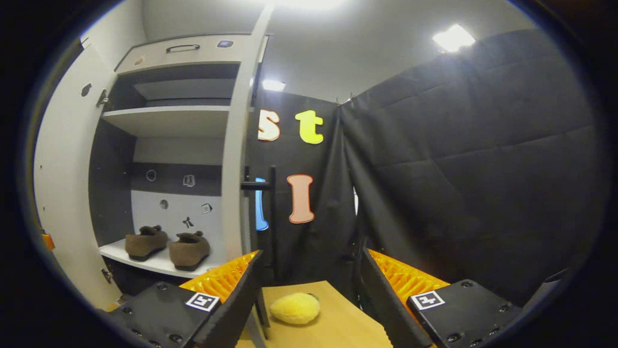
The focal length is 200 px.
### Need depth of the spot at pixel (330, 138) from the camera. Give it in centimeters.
137.4 centimetres

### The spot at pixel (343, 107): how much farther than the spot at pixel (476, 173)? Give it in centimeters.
89.4 centimetres

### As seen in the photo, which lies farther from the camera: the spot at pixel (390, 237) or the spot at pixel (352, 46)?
the spot at pixel (352, 46)

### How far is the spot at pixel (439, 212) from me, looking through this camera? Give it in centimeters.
63.5 centimetres

